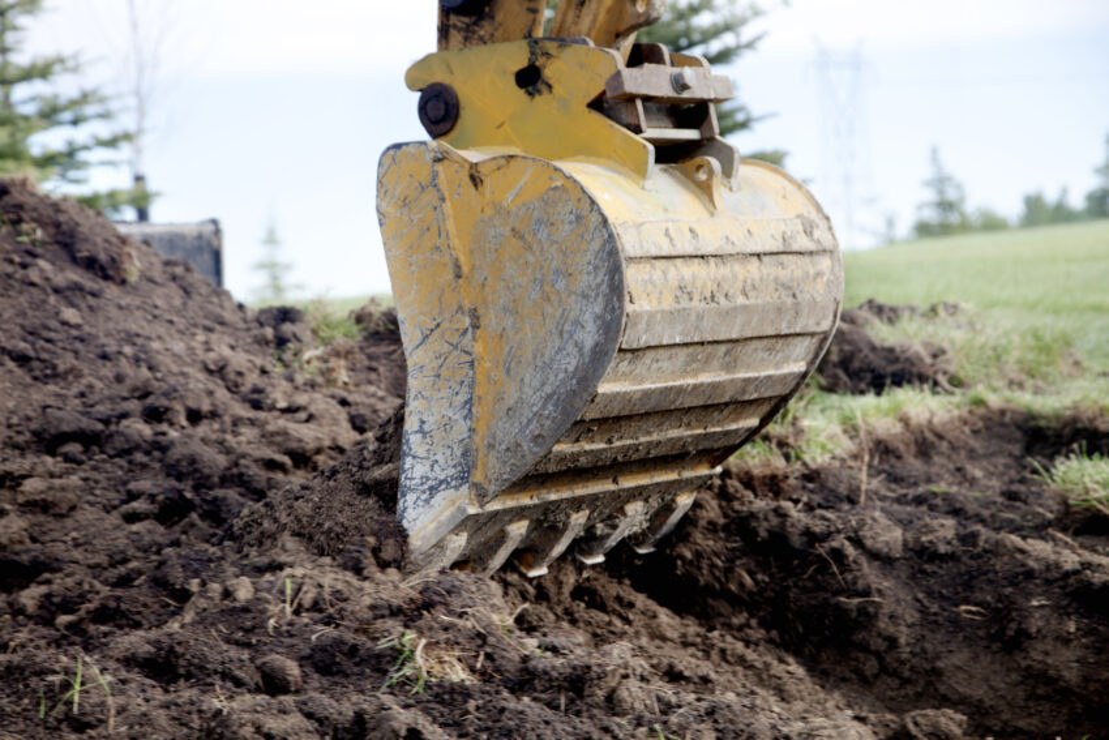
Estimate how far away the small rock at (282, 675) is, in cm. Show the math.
Edges: (257, 673), (301, 673)
Actual span ~ 10.2 cm
Span in the image = 301 - 257 = 44 px
Focal length ~ 2350 px
Depth = focal length * actual span / span in the image = 2350 * 10.2 / 44 = 544.8 cm
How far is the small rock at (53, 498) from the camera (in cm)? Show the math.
Edges: (16, 494), (81, 496)
Actual span ~ 21.4 cm
Span in the image = sqrt((81 - 16)**2 + (496 - 494)**2) = 65 px
Depth = focal length * actual span / span in the image = 2350 * 21.4 / 65 = 773.7 cm
